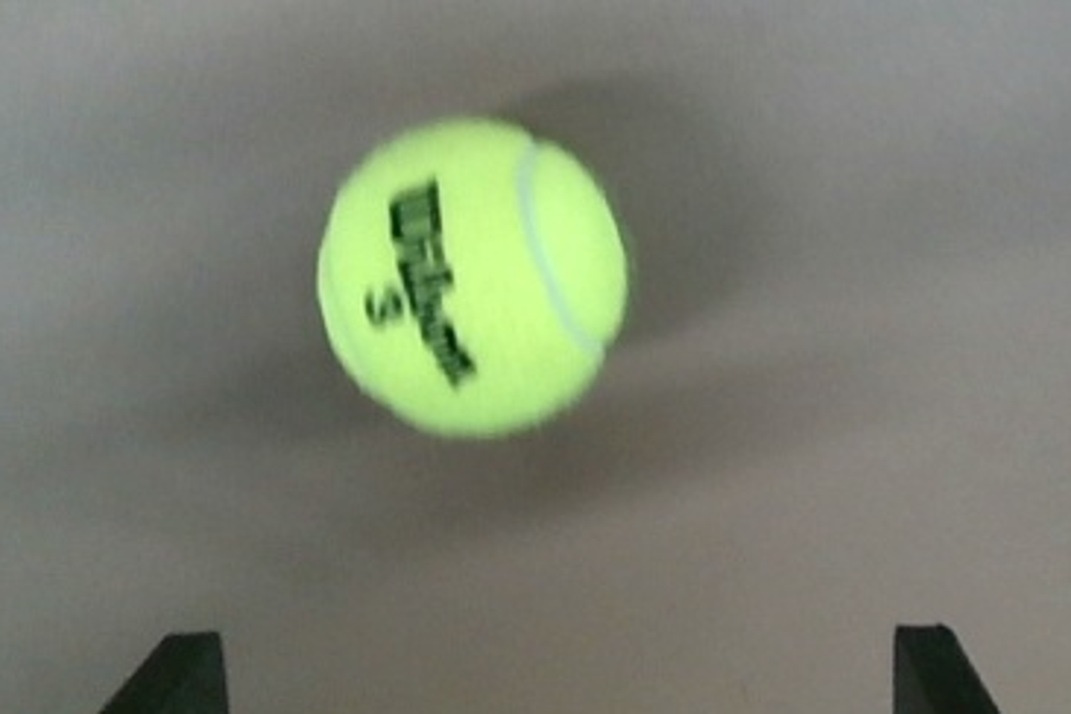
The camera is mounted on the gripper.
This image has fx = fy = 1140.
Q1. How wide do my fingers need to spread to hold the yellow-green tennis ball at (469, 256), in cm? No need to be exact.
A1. About 7 cm.

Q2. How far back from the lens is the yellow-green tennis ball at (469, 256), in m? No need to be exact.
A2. About 0.24 m.

